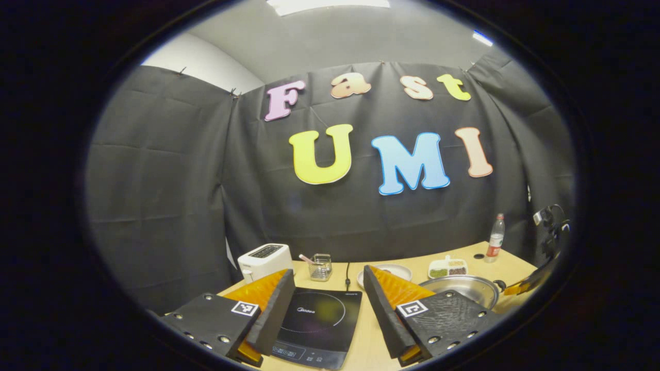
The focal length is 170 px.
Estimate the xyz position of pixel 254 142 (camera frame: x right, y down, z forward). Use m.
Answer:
(-0.481, -0.333, 0.934)

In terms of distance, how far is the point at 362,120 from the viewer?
2.609 feet

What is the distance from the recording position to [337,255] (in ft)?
2.61

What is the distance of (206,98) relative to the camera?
791 millimetres

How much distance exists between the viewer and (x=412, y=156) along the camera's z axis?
28.74 inches

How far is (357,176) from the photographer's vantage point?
30.91 inches

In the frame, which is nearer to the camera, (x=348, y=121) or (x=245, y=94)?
(x=348, y=121)

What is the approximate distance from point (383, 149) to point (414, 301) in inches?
30.75

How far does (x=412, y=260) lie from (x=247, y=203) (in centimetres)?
95.9

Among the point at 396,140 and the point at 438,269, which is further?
the point at 396,140

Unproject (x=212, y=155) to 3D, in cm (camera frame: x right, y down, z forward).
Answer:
(-77.3, -24.7, 85.9)

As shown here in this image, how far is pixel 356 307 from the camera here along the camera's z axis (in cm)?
33.8

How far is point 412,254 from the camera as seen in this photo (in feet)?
2.32

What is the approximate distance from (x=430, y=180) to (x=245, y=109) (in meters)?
1.35

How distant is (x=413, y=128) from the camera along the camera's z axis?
28.96 inches

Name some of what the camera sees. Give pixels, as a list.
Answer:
- cooktop (316, 319)
- pot (459, 288)

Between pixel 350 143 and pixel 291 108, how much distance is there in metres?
0.48

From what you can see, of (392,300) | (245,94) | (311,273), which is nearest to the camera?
(392,300)
